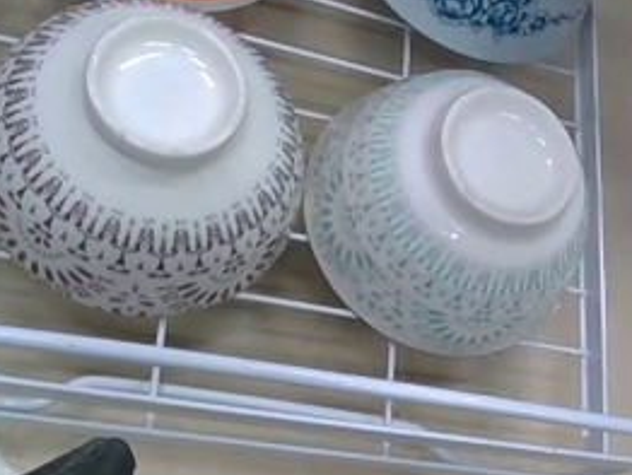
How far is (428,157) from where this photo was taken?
0.32 metres

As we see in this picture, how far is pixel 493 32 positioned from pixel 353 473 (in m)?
0.19

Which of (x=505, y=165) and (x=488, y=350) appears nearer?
(x=505, y=165)

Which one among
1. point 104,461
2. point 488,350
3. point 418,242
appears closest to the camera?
point 104,461

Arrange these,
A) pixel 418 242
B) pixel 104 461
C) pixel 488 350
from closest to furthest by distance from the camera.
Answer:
pixel 104 461 → pixel 418 242 → pixel 488 350

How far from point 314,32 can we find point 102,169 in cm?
17.8

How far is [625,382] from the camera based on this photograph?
43.0 cm

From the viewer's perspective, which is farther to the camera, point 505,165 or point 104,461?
point 505,165

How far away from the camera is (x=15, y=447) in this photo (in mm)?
351

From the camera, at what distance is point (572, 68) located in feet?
1.57

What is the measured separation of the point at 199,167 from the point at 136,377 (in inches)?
4.22

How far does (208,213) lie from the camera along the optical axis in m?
0.30

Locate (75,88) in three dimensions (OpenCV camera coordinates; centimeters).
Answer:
(-7.1, -4.4, 29.8)

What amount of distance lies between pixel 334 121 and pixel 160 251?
9.7 cm

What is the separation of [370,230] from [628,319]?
179 millimetres

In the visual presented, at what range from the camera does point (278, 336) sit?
392 millimetres

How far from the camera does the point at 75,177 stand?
0.30m

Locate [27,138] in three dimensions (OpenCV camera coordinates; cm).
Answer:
(-8.5, -2.9, 30.1)

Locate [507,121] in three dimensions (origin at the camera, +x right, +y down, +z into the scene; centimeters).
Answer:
(6.8, -4.1, 33.1)

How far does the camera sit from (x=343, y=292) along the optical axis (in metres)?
0.35

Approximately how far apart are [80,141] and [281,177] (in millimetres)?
65

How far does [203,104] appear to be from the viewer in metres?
0.30
